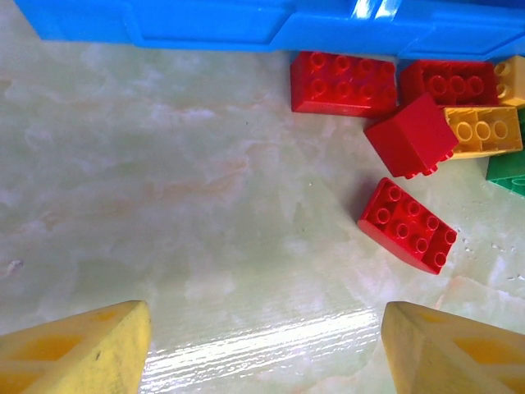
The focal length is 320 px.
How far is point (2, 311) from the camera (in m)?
0.153
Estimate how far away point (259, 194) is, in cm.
19.3
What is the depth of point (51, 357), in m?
0.068
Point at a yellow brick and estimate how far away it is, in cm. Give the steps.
Location: (486, 130)
Edge pixels: (480, 107), (487, 155)
Size in the image = √((487 − 480)² + (155 − 107)²) = 49 px
True size ≈ 3.4 cm
Distance from the camera = focal length × true size / size in the image = 320 × 3.4 / 49 = 22.2 cm
